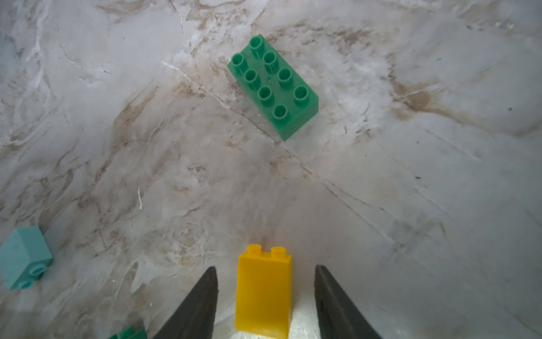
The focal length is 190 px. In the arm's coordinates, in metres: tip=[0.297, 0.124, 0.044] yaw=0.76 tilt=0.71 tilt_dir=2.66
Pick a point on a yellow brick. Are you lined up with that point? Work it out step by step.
Yellow brick: pixel (264, 293)
Going straight down, the gripper lands at: (275, 267)
Offset right in the image ≈ -0.007 m
Offset up in the image ≈ -0.014 m
Image right, in the arm's axes = (cos(yaw), sin(yaw)) = (cos(0.76), sin(0.76)) = (0.725, 0.689)
Image up, in the arm's axes = (-sin(yaw), cos(yaw)) = (-0.689, 0.725)
Move = offset right * image right + offset up * image up = -0.007 * (0.725, 0.689) + (-0.014) * (-0.689, 0.725) = (0.005, -0.015) m
New position = tip + move = (0.297, 0.124) + (0.005, -0.015) = (0.302, 0.109) m
Length of the move = sqrt(0.005^2 + (-0.015)^2) = 0.016 m
Lined up (within 0.02 m)? 0.016 < 0.02, so yes
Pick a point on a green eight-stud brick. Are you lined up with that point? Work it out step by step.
Green eight-stud brick: pixel (274, 85)
Going straight down, the gripper lands at: (275, 267)
Offset right in the image ≈ 0.002 m
Offset up in the image ≈ 0.105 m
Image right, in the arm's axes = (cos(yaw), sin(yaw)) = (cos(0.76), sin(0.76)) = (0.725, 0.689)
Image up, in the arm's axes = (-sin(yaw), cos(yaw)) = (-0.689, 0.725)
Move = offset right * image right + offset up * image up = 0.002 * (0.725, 0.689) + 0.105 * (-0.689, 0.725) = (-0.071, 0.078) m
New position = tip + move = (0.297, 0.124) + (-0.071, 0.078) = (0.226, 0.202) m
Length of the move = sqrt((-0.071)^2 + 0.078^2) = 0.105 m
Lined up (within 0.02 m)? 0.105 >= 0.02, so no
